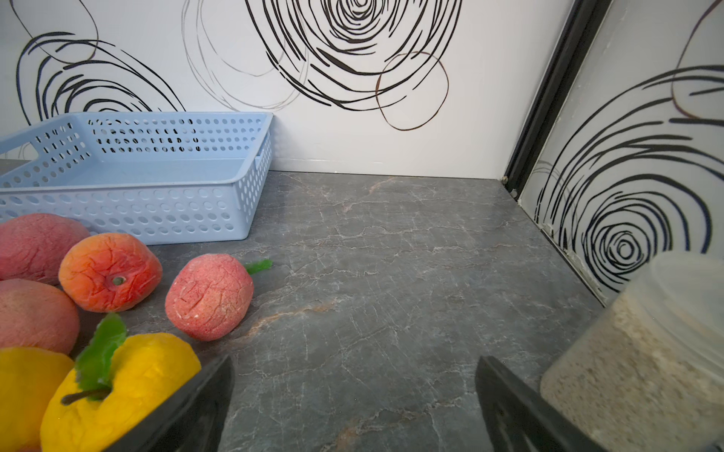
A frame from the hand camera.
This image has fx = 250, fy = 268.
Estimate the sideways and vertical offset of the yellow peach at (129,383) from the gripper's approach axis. left 12.6 cm and down 4.9 cm
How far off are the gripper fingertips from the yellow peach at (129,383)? about 13.7 cm
